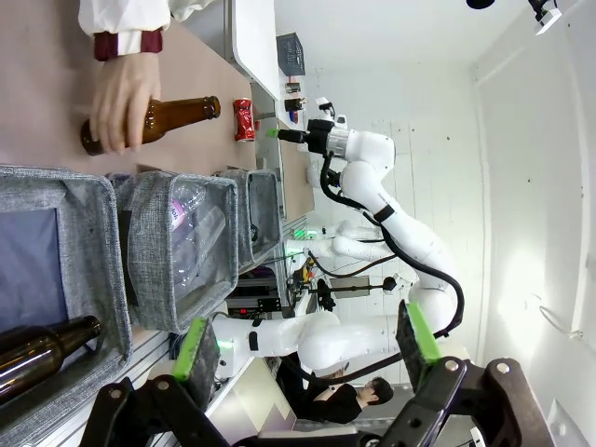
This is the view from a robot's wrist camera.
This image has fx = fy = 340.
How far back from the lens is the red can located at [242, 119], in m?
~0.918 m
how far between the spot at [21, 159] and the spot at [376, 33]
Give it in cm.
~294.4 cm
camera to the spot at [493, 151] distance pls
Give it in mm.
~2907 mm
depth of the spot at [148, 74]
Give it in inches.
~13.1 in
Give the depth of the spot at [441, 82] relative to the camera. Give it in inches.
~123.0 in
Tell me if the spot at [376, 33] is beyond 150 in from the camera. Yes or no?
No
